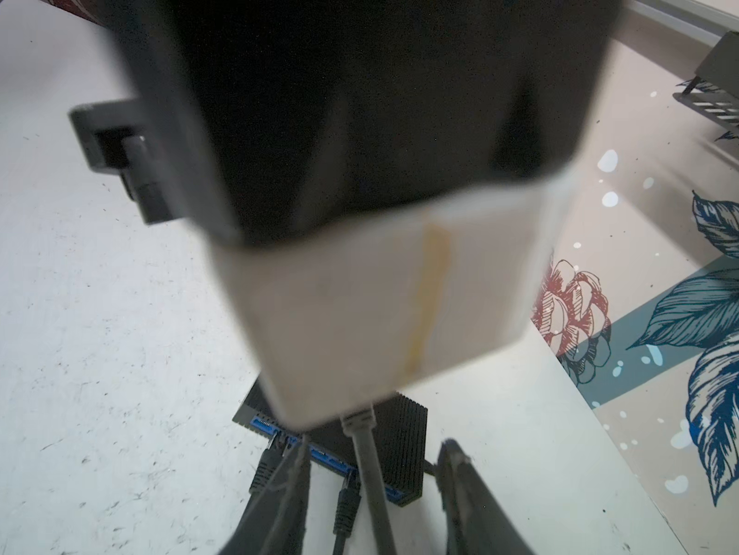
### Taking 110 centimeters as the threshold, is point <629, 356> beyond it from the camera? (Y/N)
N.

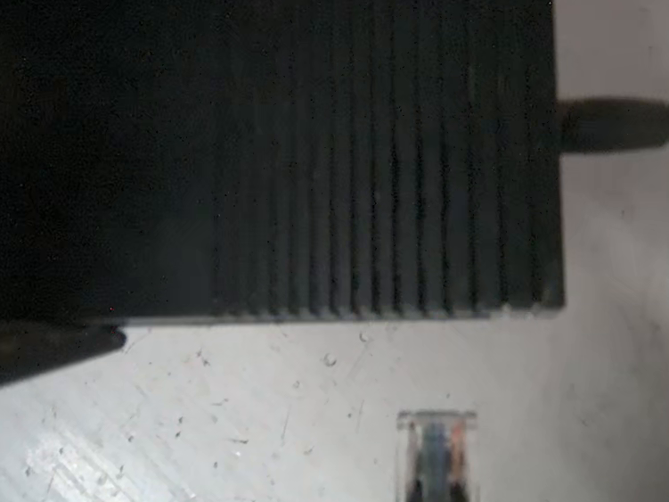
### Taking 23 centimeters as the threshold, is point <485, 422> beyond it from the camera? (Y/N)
N.

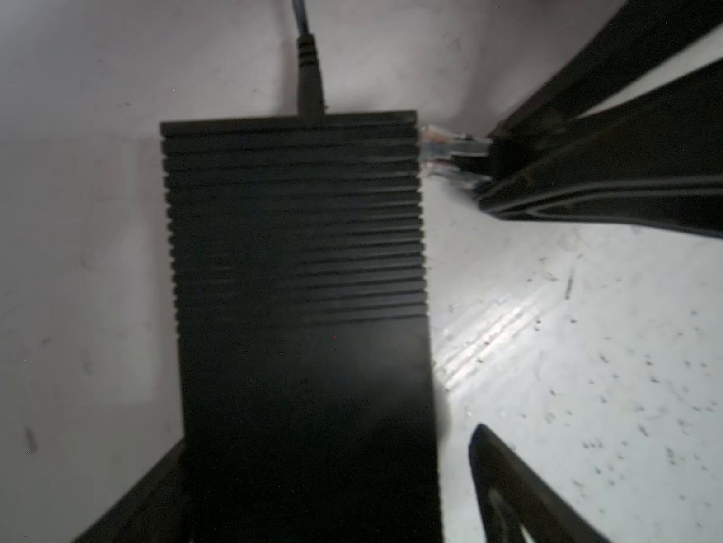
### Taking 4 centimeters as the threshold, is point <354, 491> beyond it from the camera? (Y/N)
Y.

